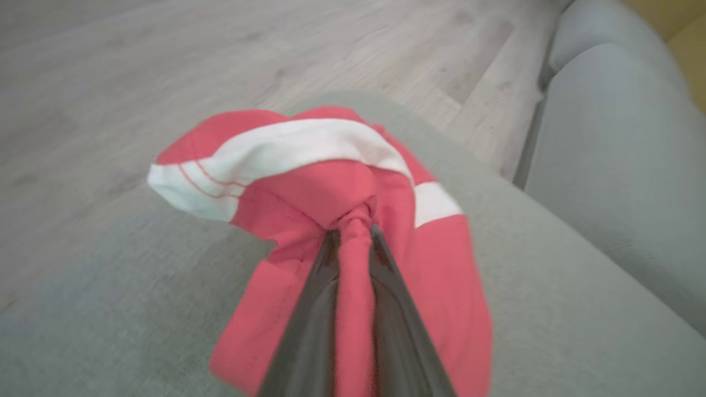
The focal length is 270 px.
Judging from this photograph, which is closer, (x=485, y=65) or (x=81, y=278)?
(x=81, y=278)

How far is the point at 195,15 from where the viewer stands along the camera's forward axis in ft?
2.616

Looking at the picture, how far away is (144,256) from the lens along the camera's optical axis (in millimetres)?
164

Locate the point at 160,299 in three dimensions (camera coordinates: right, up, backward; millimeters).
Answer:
(-111, -52, -154)

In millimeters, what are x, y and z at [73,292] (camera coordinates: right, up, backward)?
(-158, -47, -145)

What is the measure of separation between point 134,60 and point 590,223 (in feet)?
3.524

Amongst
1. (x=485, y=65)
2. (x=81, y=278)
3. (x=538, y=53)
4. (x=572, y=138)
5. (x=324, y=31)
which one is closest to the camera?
(x=81, y=278)

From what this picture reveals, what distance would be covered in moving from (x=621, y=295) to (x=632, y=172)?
36.6cm

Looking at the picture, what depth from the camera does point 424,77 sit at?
102.0cm

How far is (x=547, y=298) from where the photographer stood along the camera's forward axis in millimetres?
227

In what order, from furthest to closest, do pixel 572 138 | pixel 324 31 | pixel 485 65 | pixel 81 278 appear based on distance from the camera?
1. pixel 485 65
2. pixel 324 31
3. pixel 572 138
4. pixel 81 278

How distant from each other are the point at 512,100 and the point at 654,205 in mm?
886

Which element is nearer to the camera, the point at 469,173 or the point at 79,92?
the point at 469,173

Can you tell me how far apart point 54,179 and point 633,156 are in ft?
3.657

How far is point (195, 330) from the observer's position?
150mm

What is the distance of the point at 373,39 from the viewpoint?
3.393ft

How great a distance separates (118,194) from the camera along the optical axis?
1.589 feet

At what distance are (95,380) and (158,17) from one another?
3.286 feet

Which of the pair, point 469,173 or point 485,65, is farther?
point 485,65

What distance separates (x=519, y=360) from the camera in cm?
19.0

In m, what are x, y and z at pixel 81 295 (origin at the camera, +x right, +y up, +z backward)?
(-0.153, -0.048, -0.146)

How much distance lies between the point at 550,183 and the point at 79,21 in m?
1.267

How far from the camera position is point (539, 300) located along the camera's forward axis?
22.3cm
